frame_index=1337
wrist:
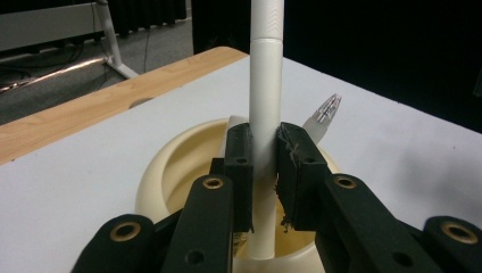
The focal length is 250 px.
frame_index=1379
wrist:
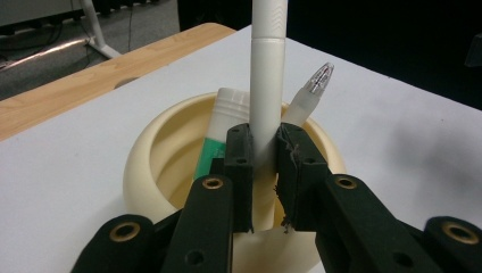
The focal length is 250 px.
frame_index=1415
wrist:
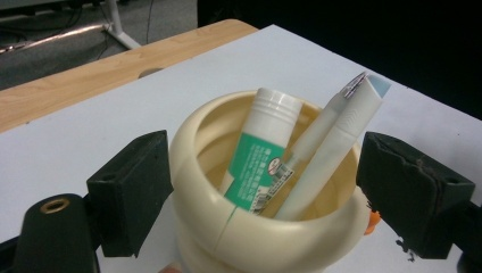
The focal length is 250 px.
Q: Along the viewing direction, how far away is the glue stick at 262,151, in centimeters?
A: 12.2
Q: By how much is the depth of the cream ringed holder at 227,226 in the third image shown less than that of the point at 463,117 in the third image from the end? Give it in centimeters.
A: 42.0
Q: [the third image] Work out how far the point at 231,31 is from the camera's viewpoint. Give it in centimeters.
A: 46.5
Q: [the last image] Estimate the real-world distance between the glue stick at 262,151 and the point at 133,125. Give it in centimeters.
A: 17.2
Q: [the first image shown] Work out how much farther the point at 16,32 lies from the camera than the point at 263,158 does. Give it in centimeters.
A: 108.4
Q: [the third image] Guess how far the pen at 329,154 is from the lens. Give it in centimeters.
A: 11.9
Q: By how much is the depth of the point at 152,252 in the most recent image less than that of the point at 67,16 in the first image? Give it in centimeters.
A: 112.9
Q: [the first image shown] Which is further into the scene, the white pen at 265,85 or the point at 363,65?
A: point at 363,65
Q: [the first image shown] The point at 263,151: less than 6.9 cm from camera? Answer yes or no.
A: no
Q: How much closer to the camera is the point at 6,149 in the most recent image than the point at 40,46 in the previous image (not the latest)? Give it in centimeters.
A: 130.4
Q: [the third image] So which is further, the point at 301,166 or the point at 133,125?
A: point at 133,125
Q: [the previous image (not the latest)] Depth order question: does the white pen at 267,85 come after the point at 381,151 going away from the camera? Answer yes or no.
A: no
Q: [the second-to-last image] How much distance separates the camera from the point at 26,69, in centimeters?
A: 134.2
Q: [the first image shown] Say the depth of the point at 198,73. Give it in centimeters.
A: 42.5
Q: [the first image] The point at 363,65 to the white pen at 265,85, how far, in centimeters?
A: 61.9
